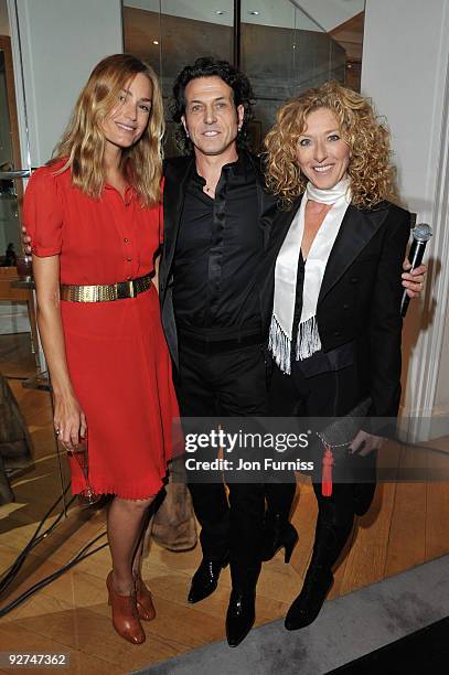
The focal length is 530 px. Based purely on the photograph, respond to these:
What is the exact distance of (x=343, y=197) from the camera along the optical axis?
167cm

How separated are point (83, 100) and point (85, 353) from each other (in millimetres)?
738

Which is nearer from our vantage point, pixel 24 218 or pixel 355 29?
pixel 24 218

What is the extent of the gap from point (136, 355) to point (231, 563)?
0.88 meters

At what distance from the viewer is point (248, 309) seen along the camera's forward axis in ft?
5.98

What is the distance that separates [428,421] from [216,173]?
2.40 metres

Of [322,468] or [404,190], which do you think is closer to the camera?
[322,468]

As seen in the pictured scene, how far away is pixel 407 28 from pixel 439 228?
3.46ft

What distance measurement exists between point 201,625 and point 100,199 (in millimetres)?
1555

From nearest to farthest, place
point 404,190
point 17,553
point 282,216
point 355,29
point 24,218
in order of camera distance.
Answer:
point 24,218, point 282,216, point 17,553, point 404,190, point 355,29

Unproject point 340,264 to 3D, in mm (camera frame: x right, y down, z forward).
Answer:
(354, -224, 1630)

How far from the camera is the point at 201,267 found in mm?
1784

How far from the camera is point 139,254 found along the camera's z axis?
1677mm

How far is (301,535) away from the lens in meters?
2.51

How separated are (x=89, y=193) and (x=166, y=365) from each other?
627mm

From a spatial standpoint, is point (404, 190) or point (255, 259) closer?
point (255, 259)

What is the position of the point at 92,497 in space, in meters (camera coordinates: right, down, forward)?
(-0.45, 0.55, 1.81)

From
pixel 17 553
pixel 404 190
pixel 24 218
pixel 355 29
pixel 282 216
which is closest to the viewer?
pixel 24 218

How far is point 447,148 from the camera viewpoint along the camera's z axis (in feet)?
9.27

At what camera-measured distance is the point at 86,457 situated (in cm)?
174

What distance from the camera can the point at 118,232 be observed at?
5.32ft

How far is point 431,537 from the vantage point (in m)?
2.51

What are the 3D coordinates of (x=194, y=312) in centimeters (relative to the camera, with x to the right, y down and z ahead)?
(-10, -9, 183)
